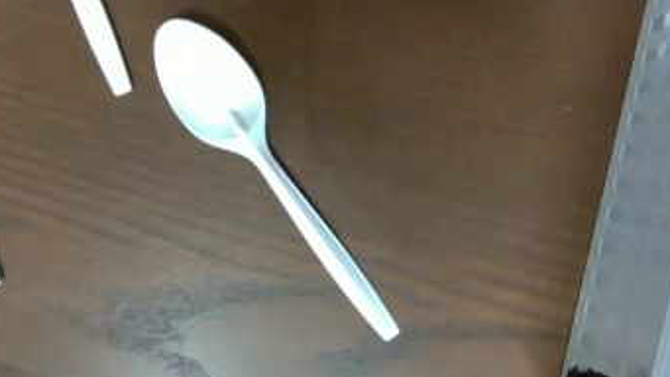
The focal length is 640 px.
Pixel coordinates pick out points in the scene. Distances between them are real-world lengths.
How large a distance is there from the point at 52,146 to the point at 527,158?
8.32 inches

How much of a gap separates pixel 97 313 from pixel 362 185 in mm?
132

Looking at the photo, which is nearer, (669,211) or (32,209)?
(669,211)

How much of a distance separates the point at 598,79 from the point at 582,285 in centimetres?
9.1

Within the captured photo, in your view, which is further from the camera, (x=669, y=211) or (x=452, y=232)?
(x=452, y=232)

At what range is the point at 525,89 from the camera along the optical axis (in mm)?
290

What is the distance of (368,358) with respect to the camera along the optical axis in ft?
0.945

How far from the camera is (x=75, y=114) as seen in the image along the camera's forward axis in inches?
10.81

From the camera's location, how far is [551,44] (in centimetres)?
29.1

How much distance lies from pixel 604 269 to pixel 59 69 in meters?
0.248

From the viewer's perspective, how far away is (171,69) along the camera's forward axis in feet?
0.882

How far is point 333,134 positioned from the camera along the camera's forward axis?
28.4 centimetres

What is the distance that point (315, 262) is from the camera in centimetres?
28.5

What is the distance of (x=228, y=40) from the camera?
27.9cm

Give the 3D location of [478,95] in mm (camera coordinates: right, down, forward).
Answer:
(62, -41, 289)

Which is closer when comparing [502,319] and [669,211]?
[669,211]

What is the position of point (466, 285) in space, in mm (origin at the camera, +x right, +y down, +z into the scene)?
(57, 43, 291)

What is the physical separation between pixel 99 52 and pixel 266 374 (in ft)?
0.532

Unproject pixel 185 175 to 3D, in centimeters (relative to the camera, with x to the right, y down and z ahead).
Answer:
(-6.7, -0.6, 27.9)

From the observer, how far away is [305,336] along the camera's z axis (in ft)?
0.937

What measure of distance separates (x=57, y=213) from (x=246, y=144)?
9.1cm
